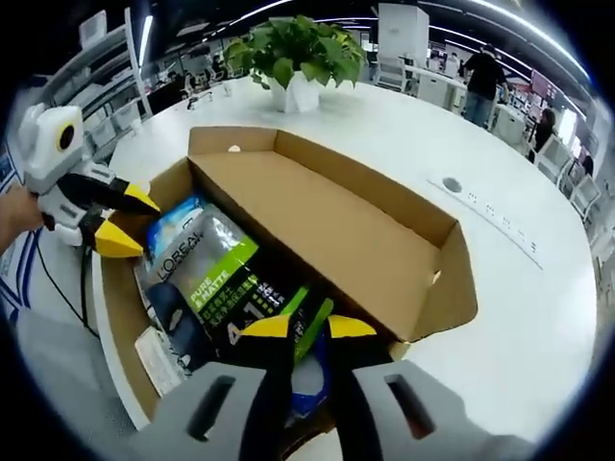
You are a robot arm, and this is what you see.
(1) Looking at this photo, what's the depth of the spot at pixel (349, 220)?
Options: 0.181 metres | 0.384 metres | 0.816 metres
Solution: 0.181 metres
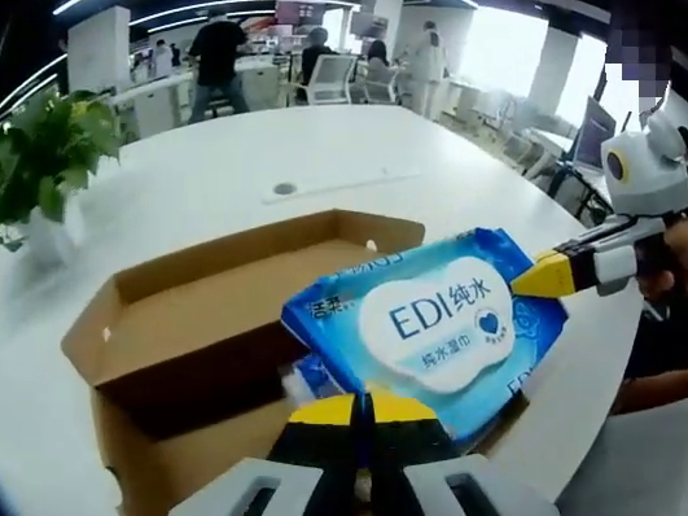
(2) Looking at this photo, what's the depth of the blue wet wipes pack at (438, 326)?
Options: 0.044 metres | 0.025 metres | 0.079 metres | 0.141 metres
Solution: 0.141 metres
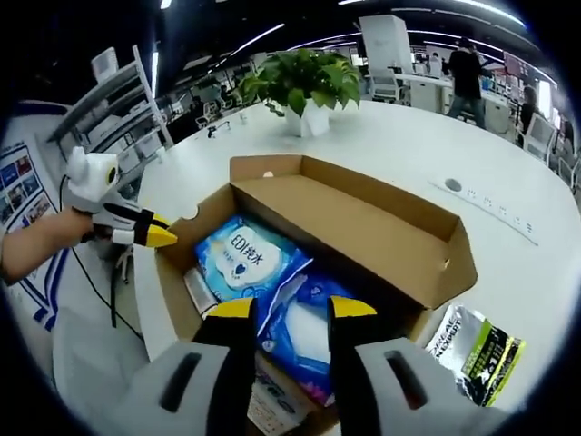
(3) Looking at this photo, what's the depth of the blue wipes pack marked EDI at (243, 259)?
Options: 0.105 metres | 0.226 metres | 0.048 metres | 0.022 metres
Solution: 0.226 metres
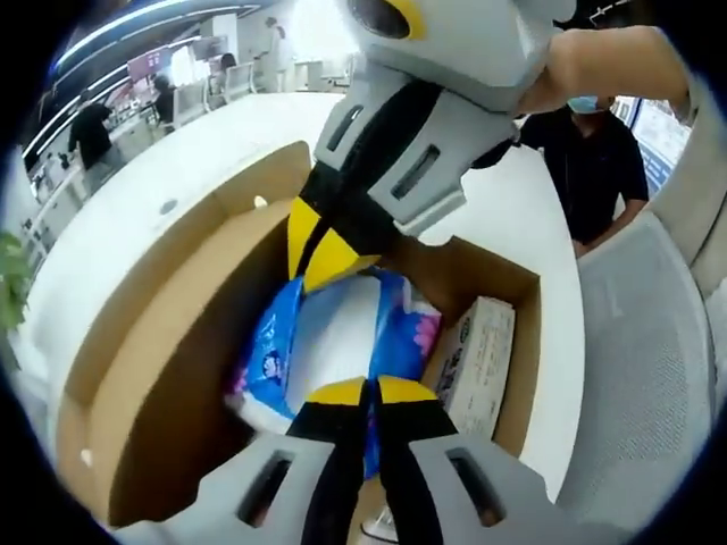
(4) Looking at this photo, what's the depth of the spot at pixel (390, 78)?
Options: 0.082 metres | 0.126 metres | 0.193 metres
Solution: 0.082 metres
